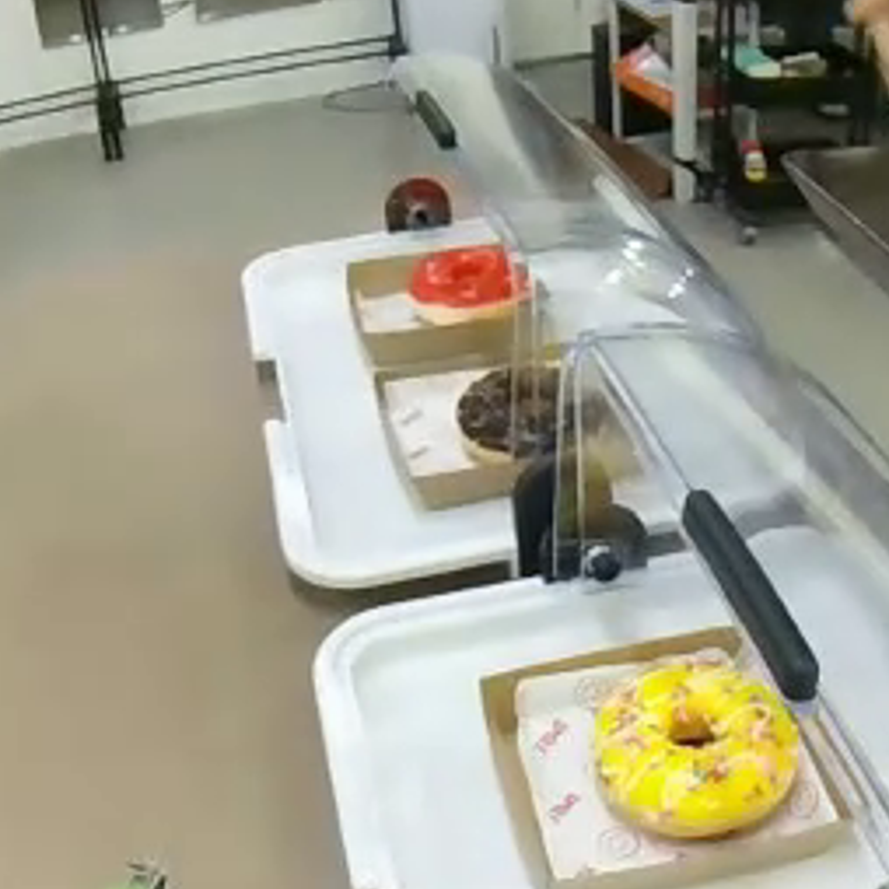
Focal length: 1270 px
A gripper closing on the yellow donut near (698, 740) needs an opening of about 9.1 cm.
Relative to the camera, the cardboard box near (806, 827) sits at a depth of 52.7 cm.
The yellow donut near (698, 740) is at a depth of 58.1 cm.
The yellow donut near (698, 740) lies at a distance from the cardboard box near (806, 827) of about 7.4 cm.
